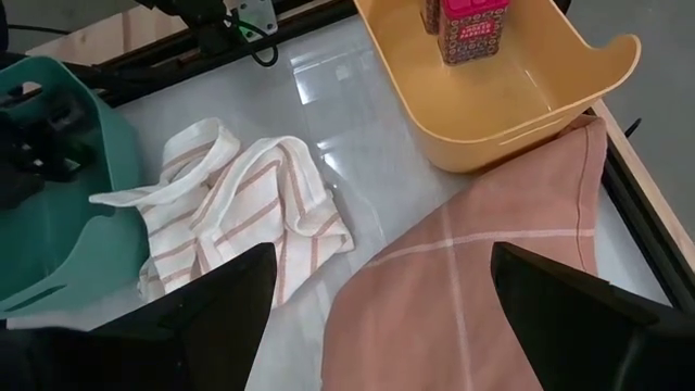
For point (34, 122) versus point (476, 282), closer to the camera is point (476, 282).
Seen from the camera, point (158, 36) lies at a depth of 54.7cm.
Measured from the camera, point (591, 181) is 32.8cm away.
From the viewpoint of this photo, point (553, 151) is 33.0cm away.
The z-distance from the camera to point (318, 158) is 42.8cm.
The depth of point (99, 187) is 47.3cm.
